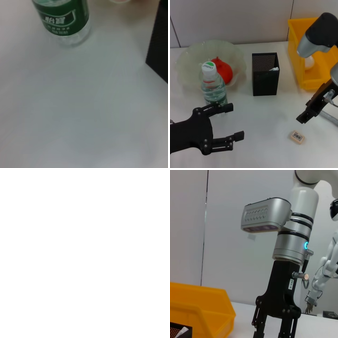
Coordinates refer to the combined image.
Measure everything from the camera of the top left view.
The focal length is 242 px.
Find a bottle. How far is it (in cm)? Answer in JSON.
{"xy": [62, 17], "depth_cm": 26.3}
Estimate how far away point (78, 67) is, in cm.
31.2
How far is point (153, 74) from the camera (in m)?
0.300
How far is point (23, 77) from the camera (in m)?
0.315
